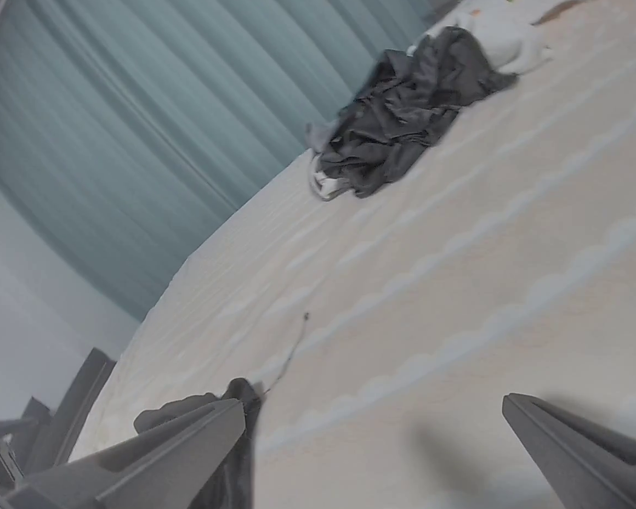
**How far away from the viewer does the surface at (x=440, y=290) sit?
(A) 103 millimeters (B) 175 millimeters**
(B) 175 millimeters

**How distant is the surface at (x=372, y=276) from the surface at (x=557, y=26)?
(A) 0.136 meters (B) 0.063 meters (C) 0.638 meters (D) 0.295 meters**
(C) 0.638 meters

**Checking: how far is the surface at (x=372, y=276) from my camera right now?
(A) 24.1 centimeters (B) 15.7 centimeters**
(A) 24.1 centimeters

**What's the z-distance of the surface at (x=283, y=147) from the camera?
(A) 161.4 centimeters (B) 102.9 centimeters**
(A) 161.4 centimeters

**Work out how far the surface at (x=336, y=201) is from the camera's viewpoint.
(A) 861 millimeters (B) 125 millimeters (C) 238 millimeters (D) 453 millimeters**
(D) 453 millimeters

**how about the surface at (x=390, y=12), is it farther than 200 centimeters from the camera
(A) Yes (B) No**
(B) No

